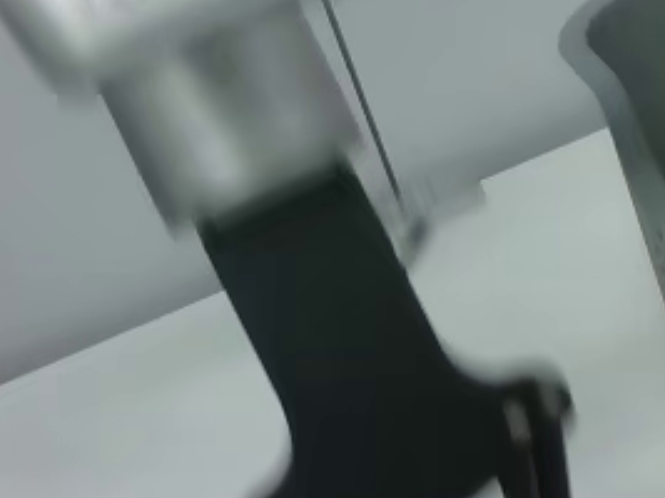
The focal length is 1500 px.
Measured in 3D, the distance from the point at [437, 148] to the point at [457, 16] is 8.0 centimetres.
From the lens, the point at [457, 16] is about 84.1 centimetres away.
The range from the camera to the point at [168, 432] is 75.8 centimetres.
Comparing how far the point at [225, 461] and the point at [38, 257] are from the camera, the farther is the point at [38, 257].
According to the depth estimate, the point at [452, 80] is 85.9 centimetres from the camera.
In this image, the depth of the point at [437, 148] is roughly 87.7 centimetres.
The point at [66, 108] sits 82.3 centimetres from the camera.
